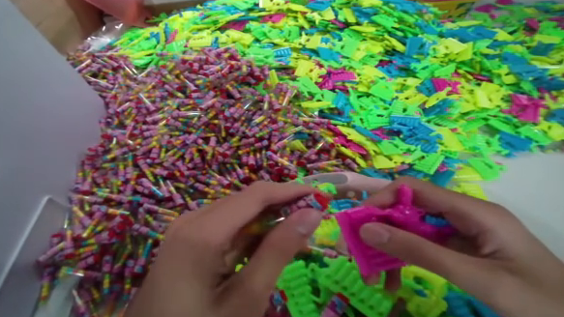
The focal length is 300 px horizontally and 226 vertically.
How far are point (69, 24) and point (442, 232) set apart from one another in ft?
3.164

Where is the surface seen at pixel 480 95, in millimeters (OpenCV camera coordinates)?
(413, -179, 644)

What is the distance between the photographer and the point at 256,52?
57.9 centimetres

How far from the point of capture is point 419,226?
19.4 cm

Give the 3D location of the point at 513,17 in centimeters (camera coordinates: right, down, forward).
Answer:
(78.6, -63.8, 97.7)

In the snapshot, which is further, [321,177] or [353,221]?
[321,177]

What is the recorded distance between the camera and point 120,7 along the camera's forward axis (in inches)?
29.12

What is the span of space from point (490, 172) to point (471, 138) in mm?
89

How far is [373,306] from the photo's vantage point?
27.9 centimetres

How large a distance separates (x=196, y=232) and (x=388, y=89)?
2.006ft

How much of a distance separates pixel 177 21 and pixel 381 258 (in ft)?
2.653

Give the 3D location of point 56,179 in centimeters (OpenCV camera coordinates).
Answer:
(-35.8, 4.3, 48.0)

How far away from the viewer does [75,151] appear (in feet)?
1.732

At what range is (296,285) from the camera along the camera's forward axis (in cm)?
30.5

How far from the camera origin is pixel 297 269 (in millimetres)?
316

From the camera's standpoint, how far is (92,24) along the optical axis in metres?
0.822

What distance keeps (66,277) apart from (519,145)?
0.809 m

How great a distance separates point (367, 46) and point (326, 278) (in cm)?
60.5

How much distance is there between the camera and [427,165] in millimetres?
549
